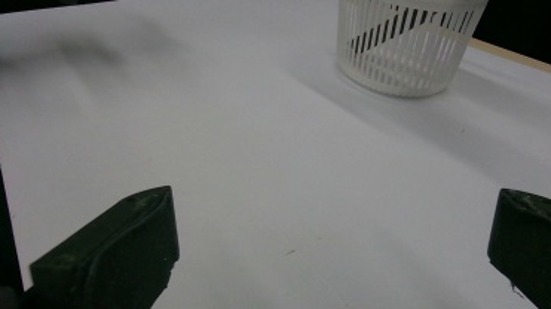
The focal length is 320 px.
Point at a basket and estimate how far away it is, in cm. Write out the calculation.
Position in the image: (403, 45)
Endpoints: (337, 49), (465, 49)
Size in the image = 465 − 337 = 128 px
Real size ≈ 12.1 cm
Distance = focal length × real size / size in the image = 320 × 12.1 / 128 = 30.2 cm
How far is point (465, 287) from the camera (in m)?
0.169
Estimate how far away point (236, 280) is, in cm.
16.8
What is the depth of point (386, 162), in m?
0.242
